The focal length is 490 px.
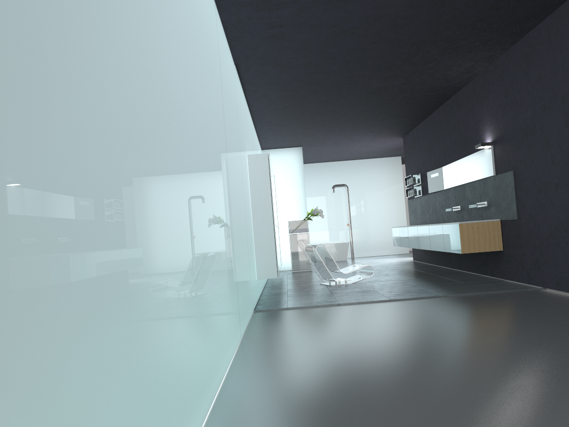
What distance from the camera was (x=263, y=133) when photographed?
42.1 ft

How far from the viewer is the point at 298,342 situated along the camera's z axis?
514 cm

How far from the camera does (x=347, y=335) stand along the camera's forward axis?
5278 mm

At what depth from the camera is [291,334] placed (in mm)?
5541

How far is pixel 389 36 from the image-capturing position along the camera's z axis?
274 inches

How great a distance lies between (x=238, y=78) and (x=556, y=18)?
15.4 ft

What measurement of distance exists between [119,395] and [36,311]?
2.01ft

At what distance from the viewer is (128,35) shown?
6.88 ft

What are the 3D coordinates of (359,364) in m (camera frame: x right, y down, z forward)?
(0.62, 1.17, 4.12)

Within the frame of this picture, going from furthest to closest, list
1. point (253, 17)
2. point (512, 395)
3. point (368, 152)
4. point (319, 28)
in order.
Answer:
point (368, 152), point (319, 28), point (253, 17), point (512, 395)

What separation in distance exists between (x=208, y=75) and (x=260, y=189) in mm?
4258

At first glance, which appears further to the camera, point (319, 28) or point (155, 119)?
point (319, 28)

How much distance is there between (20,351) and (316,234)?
18.0m

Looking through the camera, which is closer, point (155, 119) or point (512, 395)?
point (155, 119)

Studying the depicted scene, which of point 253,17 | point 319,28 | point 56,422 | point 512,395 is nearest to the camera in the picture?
point 56,422

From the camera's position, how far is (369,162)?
19024 millimetres

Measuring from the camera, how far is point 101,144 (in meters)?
1.68

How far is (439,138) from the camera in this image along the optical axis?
1168cm

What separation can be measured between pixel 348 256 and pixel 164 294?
1691 cm

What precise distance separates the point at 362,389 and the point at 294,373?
72cm

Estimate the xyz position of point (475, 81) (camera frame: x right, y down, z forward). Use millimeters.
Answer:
(3616, -2703, 9332)

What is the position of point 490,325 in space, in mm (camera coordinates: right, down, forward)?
(2182, 1070, 5207)

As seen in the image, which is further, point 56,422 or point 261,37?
point 261,37
